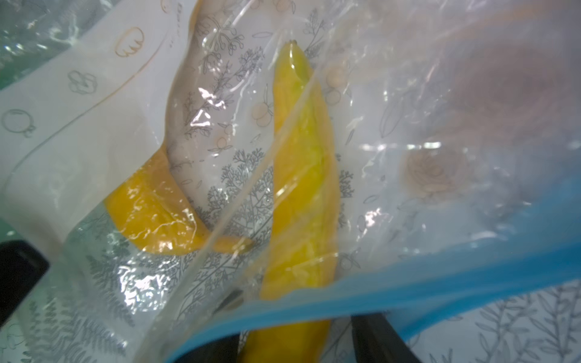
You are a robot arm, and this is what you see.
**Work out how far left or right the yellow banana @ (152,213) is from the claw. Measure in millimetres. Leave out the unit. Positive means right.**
-86

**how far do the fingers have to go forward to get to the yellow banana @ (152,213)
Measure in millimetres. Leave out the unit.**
39

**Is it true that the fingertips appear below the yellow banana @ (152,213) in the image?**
yes

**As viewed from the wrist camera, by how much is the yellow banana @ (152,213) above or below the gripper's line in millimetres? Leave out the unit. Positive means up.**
+18

